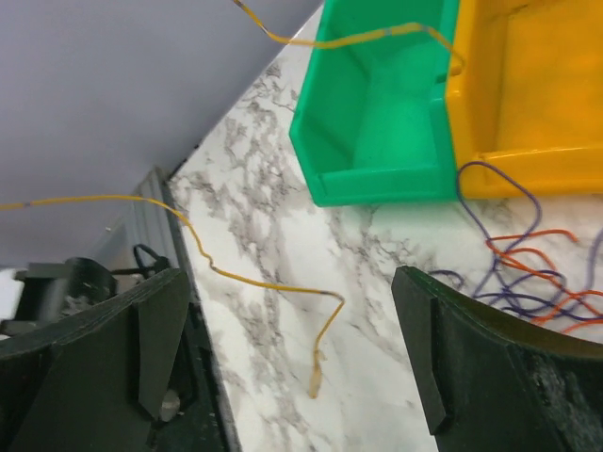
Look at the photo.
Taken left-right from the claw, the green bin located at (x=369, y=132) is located 6.8 cm to the right.
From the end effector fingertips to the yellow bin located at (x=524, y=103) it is 22.5 cm.
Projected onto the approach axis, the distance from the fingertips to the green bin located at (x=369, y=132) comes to 20.7 cm.
